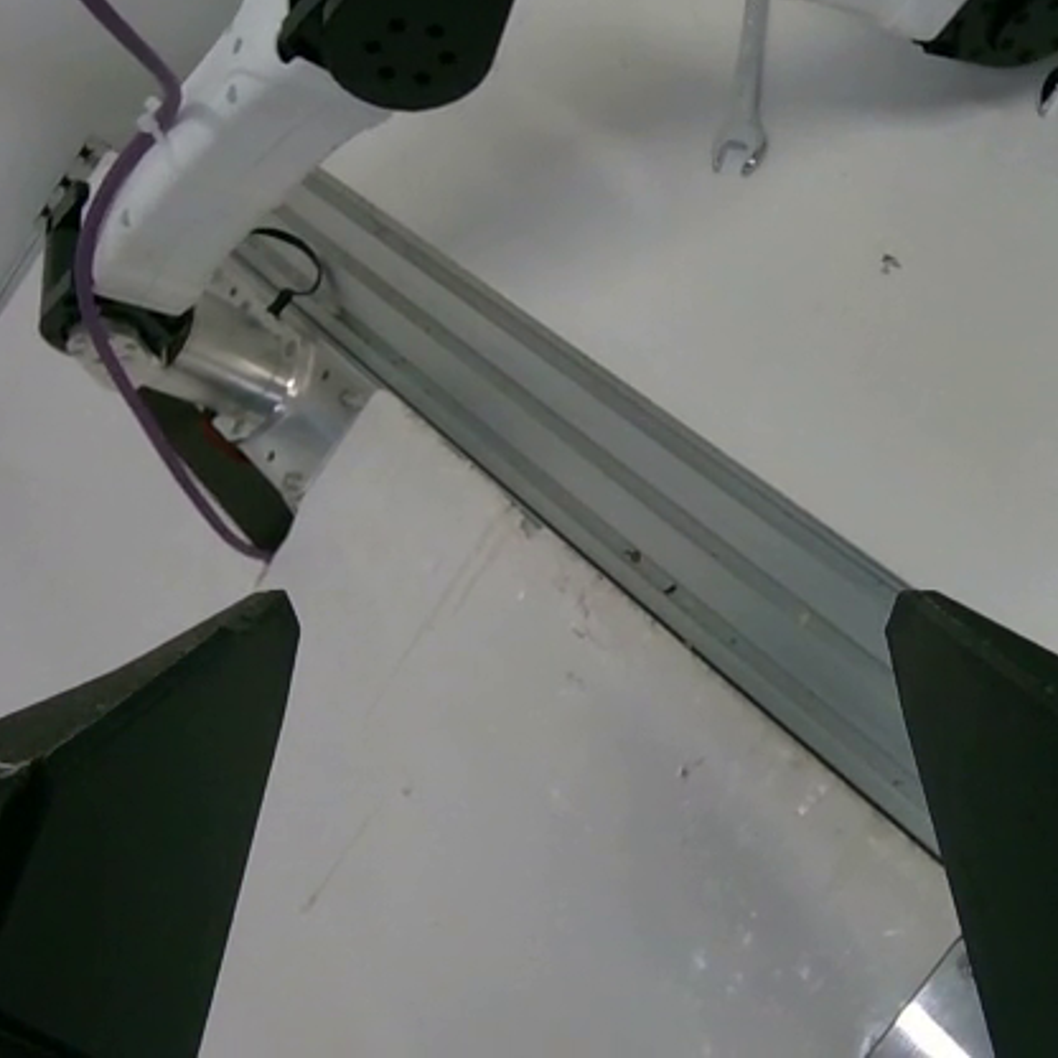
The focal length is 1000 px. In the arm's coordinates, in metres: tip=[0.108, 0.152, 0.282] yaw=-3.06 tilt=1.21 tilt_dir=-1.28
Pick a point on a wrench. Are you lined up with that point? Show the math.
Wrench: at (746, 141)
Where the gripper would land if lowered vertically: (962, 711)
Offset right in the image ≈ -0.072 m
Offset up in the image ≈ 0.286 m
Image right, in the arm's axes = (cos(yaw), sin(yaw)) = (cos(-3.06), sin(-3.06)) = (-0.997, -0.082)
Image up, in the arm's axes = (-sin(yaw), cos(yaw)) = (0.082, -0.997)
Move = offset right * image right + offset up * image up = -0.072 * (-0.997, -0.082) + 0.286 * (0.082, -0.997) = (0.095, -0.279) m
New position = tip + move = (0.108, 0.152) + (0.095, -0.279) = (0.203, -0.127) m
Length of the move = sqrt(0.095^2 + (-0.279)^2) = 0.295 m
Lined up (within 0.02 m)? 0.295 >= 0.02, so no
